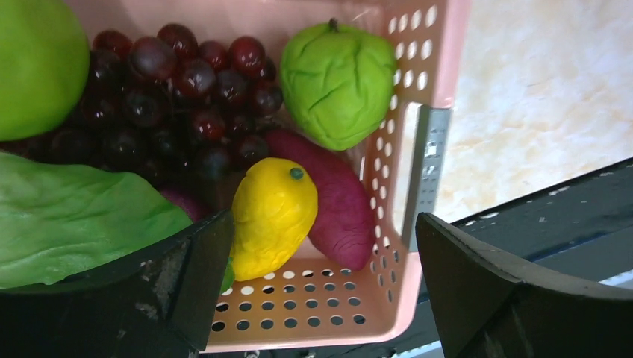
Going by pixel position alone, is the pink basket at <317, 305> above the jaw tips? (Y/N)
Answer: N.
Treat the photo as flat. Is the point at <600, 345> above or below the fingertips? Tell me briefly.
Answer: The point at <600, 345> appears below the fingertips in the photo.
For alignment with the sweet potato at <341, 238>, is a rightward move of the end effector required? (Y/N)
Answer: Y
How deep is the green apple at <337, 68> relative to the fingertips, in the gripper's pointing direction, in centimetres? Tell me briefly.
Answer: 6.3 cm in the pointing direction.
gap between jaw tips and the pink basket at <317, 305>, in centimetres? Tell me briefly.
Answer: approx 9.6 cm
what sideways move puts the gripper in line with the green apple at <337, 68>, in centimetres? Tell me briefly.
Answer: Something like 0.7 cm to the right.
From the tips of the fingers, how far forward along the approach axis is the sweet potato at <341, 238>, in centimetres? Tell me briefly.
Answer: About 2.5 cm.
